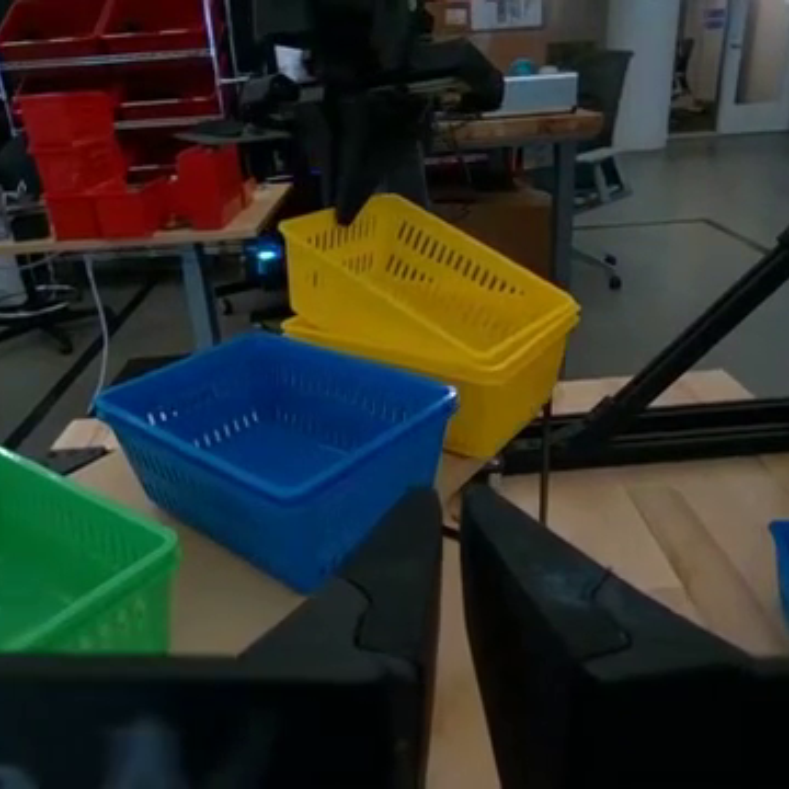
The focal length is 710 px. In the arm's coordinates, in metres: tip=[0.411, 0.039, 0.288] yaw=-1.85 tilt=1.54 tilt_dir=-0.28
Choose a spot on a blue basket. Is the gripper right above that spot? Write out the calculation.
Blue basket: at (281, 437)
Where the gripper would land: below the picture
Gap right in the picture ≈ -0.087 m
Gap up in the picture ≈ 0.285 m
Picture right, in the arm's axes = (cos(yaw), sin(yaw)) = (cos(-1.85), sin(-1.85)) = (-0.276, -0.961)
Picture up, in the arm's axes = (-sin(yaw), cos(yaw)) = (0.961, -0.276)
Move = gap right · picture right + gap up · picture up = -0.087 · (-0.276, -0.961) + 0.285 · (0.961, -0.276) = (0.298, 0.005) m
Target = tip + move = (0.411, 0.039) + (0.298, 0.005) = (0.709, 0.044) m
Length of the move = √(0.298² + 0.005²) = 0.298 m
Lined up (within 0.02 m)? 0.298 ≥ 0.02, so no
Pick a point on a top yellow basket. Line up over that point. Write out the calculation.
Top yellow basket: at (386, 255)
Where the gripper would land: below the picture
Gap right in the picture ≈ -0.020 m
Gap up in the picture ≈ 0.381 m
Picture right, in the arm's axes = (cos(yaw), sin(yaw)) = (cos(-1.85), sin(-1.85)) = (-0.276, -0.961)
Picture up, in the arm's axes = (-sin(yaw), cos(yaw)) = (0.961, -0.276)
Move = gap right · picture right + gap up · picture up = -0.020 · (-0.276, -0.961) + 0.381 · (0.961, -0.276) = (0.372, -0.086) m
Target = tip + move = (0.411, 0.039) + (0.372, -0.086) = (0.783, -0.047) m
Length of the move = √(0.372² + (-0.086)²) = 0.382 m
Lined up to begin with (within 0.02 m)? 0.382 ≥ 0.02, so no
